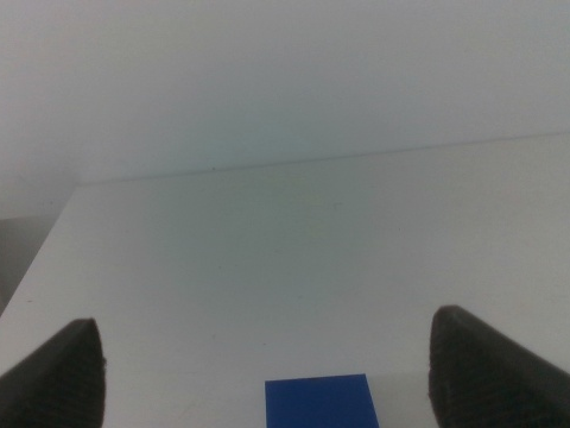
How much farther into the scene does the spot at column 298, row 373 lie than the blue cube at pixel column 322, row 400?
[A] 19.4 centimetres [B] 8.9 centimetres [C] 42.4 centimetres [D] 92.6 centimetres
[B] 8.9 centimetres
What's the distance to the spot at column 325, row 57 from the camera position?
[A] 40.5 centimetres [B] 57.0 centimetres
[B] 57.0 centimetres
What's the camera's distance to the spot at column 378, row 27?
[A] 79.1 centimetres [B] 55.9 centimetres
[B] 55.9 centimetres
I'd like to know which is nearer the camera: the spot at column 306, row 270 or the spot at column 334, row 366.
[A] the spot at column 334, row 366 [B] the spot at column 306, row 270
[A] the spot at column 334, row 366
